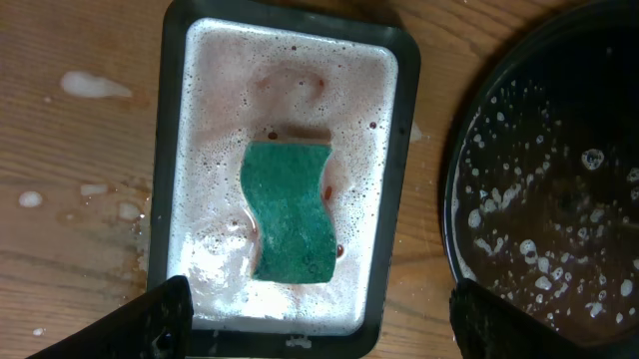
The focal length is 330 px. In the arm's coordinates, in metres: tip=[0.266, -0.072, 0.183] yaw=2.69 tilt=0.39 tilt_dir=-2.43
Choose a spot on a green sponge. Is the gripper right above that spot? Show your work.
Green sponge: at (283, 166)
Going straight down, the gripper lands at: (288, 202)
Gap right in the picture ≈ -0.004 m
Gap up in the picture ≈ 0.029 m
Picture right, in the arm's axes = (cos(yaw), sin(yaw)) = (cos(2.69), sin(2.69)) = (-0.900, 0.436)
Picture up, in the arm's axes = (-sin(yaw), cos(yaw)) = (-0.436, -0.900)
Move = gap right · picture right + gap up · picture up = -0.004 · (-0.900, 0.436) + 0.029 · (-0.436, -0.900) = (-0.009, -0.028) m
New position = tip + move = (0.266, -0.072) + (-0.009, -0.028) = (0.257, -0.100) m
Length of the move = √((-0.009)² + (-0.028)²) = 0.029 m
Lined up (within 0.02 m)? 0.029 ≥ 0.02, so no
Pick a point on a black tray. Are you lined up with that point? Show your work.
Black tray: at (232, 343)
Going straight down, the gripper lands at: (288, 202)
Gap right in the picture ≈ -0.047 m
Gap up in the picture ≈ -0.121 m
Picture right, in the arm's axes = (cos(yaw), sin(yaw)) = (cos(2.69), sin(2.69)) = (-0.900, 0.436)
Picture up, in the arm's axes = (-sin(yaw), cos(yaw)) = (-0.436, -0.900)
Move = gap right · picture right + gap up · picture up = -0.047 · (-0.900, 0.436) + (-0.121) · (-0.436, -0.900) = (0.095, 0.088) m
New position = tip + move = (0.266, -0.072) + (0.095, 0.088) = (0.361, 0.016) m
Length of the move = √(0.095² + 0.088²) = 0.129 m
Lined up (within 0.02 m)? 0.129 ≥ 0.02, so no
